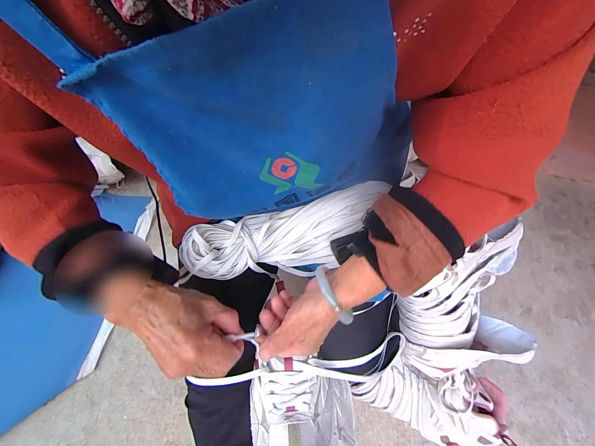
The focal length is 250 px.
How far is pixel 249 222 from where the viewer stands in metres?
0.372

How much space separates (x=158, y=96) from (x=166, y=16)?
49 millimetres

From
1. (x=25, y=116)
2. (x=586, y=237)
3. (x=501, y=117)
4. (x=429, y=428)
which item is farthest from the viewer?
(x=586, y=237)

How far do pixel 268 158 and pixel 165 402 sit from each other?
688mm

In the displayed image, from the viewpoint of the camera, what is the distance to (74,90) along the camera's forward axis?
6.99 inches

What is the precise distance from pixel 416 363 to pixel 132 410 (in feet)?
2.180

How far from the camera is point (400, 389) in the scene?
52.3 centimetres

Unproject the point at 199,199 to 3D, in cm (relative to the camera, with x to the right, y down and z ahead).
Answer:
(-10.7, -2.6, 27.3)

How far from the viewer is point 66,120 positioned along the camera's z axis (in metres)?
0.210

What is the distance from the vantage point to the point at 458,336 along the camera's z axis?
45.5 centimetres

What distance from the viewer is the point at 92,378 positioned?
0.625m

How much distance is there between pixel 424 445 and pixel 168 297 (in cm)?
72.9

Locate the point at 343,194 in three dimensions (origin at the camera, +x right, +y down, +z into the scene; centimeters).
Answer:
(6.4, -4.0, 35.5)

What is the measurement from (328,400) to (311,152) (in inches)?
12.96

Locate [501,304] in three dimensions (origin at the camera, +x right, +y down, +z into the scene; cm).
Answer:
(59.8, 23.9, 73.6)

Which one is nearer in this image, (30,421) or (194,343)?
(194,343)

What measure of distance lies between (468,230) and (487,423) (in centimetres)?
43.1

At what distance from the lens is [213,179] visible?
0.259 meters

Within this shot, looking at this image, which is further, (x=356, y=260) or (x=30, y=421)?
(x=30, y=421)

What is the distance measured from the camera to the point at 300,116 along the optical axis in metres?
0.203

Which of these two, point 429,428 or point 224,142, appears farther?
point 429,428

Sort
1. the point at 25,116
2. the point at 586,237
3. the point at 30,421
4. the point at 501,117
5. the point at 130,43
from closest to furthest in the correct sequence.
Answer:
the point at 130,43, the point at 501,117, the point at 25,116, the point at 30,421, the point at 586,237

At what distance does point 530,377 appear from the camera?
676 millimetres
